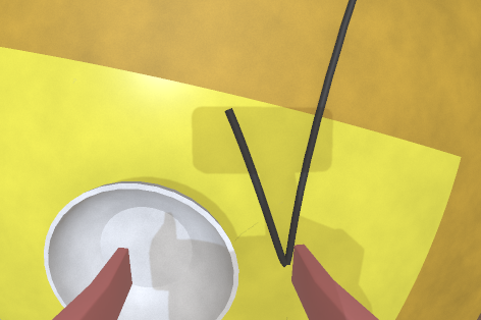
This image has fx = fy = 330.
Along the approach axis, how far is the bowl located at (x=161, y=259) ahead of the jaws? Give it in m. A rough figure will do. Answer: Around 0.10 m to go.
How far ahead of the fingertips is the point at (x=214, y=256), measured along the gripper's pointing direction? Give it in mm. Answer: 85 mm from the fingertips.
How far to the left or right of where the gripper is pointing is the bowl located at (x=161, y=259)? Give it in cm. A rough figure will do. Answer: Something like 3 cm left.
